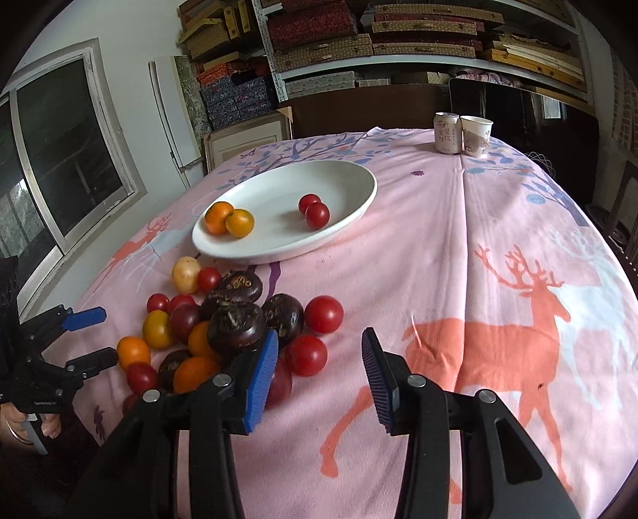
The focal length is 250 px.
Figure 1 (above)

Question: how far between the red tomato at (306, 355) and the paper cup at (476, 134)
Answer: Approximately 51.9 cm.

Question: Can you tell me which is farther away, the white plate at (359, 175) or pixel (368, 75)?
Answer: Pixel (368, 75) is more distant.

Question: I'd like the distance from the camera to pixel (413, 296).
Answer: 19.4 cm.

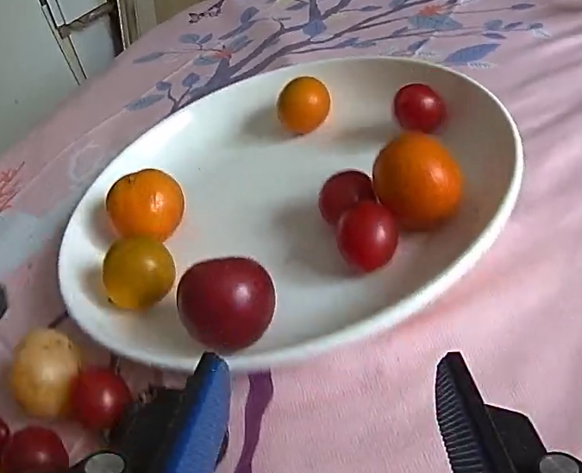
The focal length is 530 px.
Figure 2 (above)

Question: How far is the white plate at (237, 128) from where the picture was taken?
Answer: Approximately 37.5 cm.

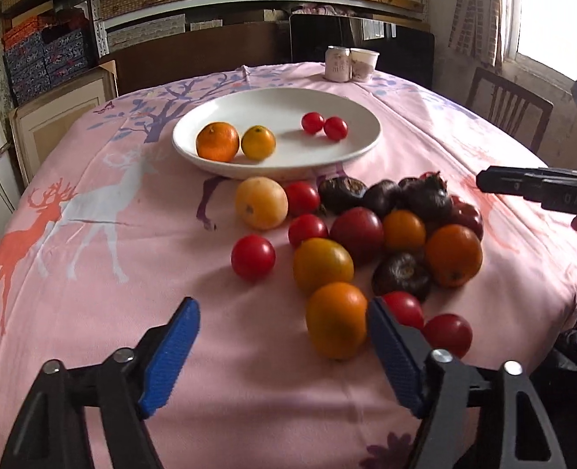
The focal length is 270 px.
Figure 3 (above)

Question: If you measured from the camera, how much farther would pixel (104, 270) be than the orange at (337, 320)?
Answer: About 5.5 cm further away.

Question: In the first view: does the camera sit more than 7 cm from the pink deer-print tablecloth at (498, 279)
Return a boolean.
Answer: True

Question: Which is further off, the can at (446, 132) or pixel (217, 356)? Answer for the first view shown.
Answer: The can at (446, 132) is further.

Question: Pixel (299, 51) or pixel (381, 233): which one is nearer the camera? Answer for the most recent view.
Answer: The nearer one is pixel (381, 233).

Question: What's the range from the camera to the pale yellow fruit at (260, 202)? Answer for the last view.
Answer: About 19.9 cm from the camera.

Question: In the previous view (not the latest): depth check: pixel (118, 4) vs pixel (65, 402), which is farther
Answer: Pixel (118, 4) is more distant.

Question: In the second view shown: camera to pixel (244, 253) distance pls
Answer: Depth: 28.2 cm.

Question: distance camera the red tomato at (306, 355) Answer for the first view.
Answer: I'd estimate 15.0 cm.

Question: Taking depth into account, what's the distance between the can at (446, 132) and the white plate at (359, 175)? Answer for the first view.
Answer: 27.4 cm or so.

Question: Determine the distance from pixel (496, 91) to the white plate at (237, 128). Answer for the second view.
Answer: It's about 18.8 cm.

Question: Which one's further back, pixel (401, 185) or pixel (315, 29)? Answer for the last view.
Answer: Pixel (315, 29), it's more distant.

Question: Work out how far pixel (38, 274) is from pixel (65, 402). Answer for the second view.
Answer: Around 14.2 cm.

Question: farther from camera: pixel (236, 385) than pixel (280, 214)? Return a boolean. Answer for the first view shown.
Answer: False

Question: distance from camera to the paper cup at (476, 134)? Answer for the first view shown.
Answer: I'd say 37.1 cm.

